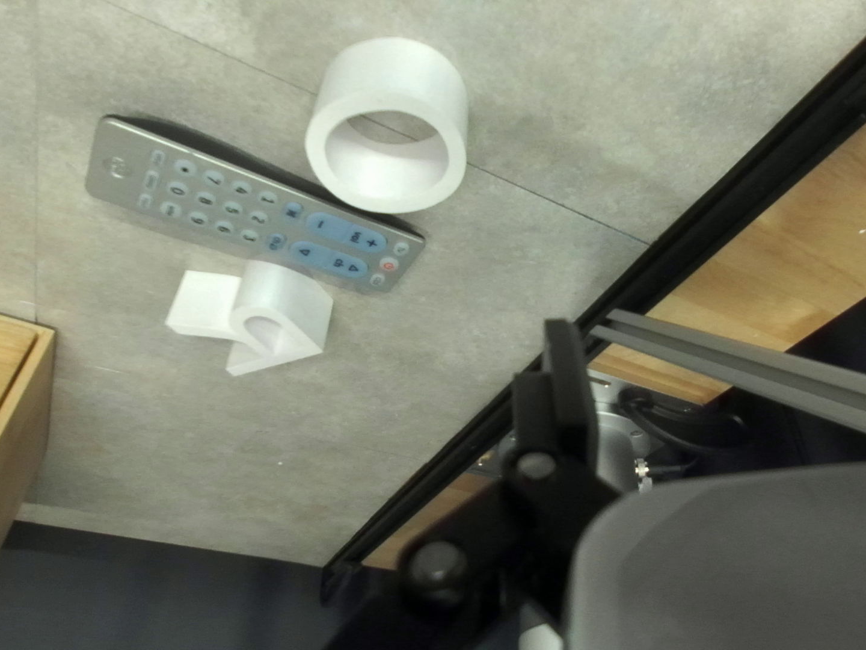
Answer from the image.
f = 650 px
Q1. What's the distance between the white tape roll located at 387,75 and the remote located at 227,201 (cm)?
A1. Looks like 10.8 cm.

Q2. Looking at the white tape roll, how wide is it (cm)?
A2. Probably around 6.2 cm.

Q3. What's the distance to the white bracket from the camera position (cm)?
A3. It's 34.5 cm away.

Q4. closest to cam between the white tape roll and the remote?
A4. The white tape roll is closest.

